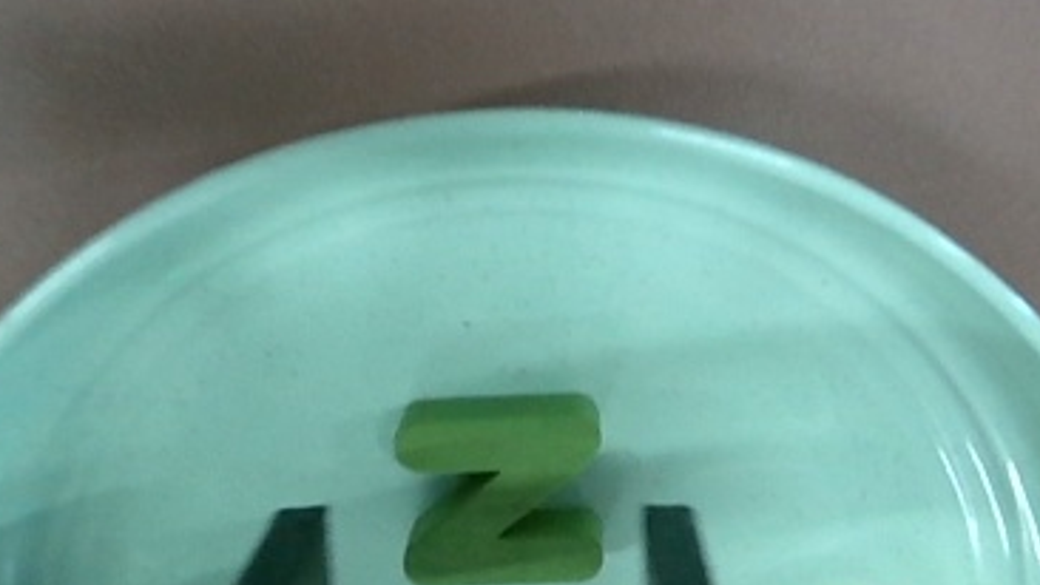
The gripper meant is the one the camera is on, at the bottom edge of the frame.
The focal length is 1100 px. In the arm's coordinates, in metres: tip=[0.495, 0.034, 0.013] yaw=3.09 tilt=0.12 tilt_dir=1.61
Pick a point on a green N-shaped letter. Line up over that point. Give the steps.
Green N-shaped letter: pixel (501, 487)
Spot straight below the gripper: (484, 525)
Error right in the picture ≈ 0.003 m
Error up in the picture ≈ 0.007 m
Picture right, in the arm's axes = (cos(yaw), sin(yaw)) = (cos(3.09), sin(3.09)) = (-0.999, 0.052)
Picture up, in the arm's axes = (-sin(yaw), cos(yaw)) = (-0.052, -0.999)
Move = error right × picture right + error up × picture up = 0.003 × (-0.999, 0.052) + 0.007 × (-0.052, -0.999) = (-0.003, -0.007) m
New position = tip + move = (0.495, 0.034) + (-0.003, -0.007) = (0.492, 0.027) m
Distance to move = √((-0.003)² + (-0.007)²) = 0.008 m
Lined up before the move (within 0.02 m)? 0.008 < 0.02, so yes
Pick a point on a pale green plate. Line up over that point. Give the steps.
Pale green plate: pixel (149, 356)
Spot straight below the gripper: (484, 525)
Error right in the picture ≈ -0.051 m
Error up in the picture ≈ 0.029 m
Picture right, in the arm's axes = (cos(yaw), sin(yaw)) = (cos(3.09), sin(3.09)) = (-0.999, 0.052)
Picture up, in the arm's axes = (-sin(yaw), cos(yaw)) = (-0.052, -0.999)
Move = error right × picture right + error up × picture up = -0.051 × (-0.999, 0.052) + 0.029 × (-0.052, -0.999) = (0.049, -0.032) m
New position = tip + move = (0.495, 0.034) + (0.049, -0.032) = (0.544, 0.002) m
Distance to move = √(0.049² + (-0.032)²) = 0.059 m
Lined up before the move (within 0.02 m)? 0.059 ≥ 0.02, so no
